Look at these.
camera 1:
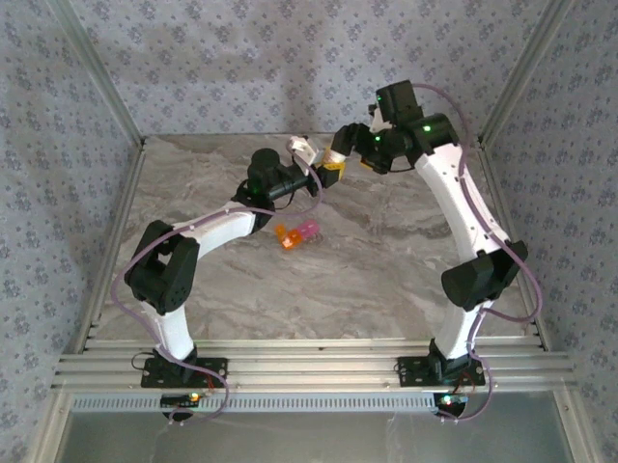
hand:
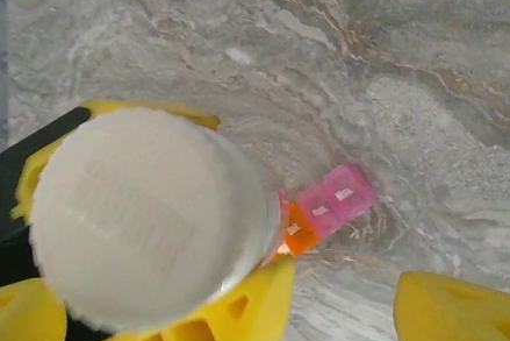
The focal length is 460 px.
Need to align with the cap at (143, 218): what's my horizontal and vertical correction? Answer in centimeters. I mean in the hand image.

1.6 centimeters left; 2.0 centimeters up

